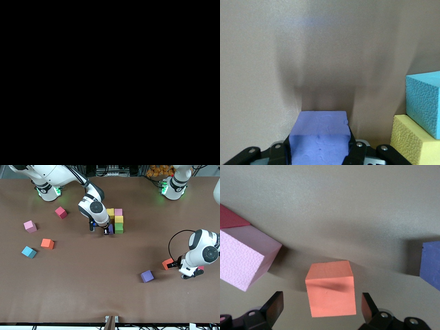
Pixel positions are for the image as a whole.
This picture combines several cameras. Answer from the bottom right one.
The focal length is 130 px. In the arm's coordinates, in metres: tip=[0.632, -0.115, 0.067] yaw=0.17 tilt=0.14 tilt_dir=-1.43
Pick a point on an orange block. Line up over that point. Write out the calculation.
Orange block: pixel (330, 294)
Going straight down, the gripper lands at: (323, 293)
Error right in the picture ≈ 0.009 m
Error up in the picture ≈ -0.002 m
Picture right, in the arm's axes = (cos(yaw), sin(yaw)) = (cos(0.17), sin(0.17)) = (0.986, 0.169)
Picture up, in the arm's axes = (-sin(yaw), cos(yaw)) = (-0.169, 0.986)
Move = error right × picture right + error up × picture up = 0.009 × (0.986, 0.169) + (-0.002) × (-0.169, 0.986) = (0.009, 0.000) m
Goal = tip + move = (0.632, -0.115) + (0.009, 0.000) = (0.641, -0.115) m
Length of the move = √(0.009² + 0.000²) = 0.009 m
Lined up before moving (within 0.02 m)? 0.009 < 0.02, so yes
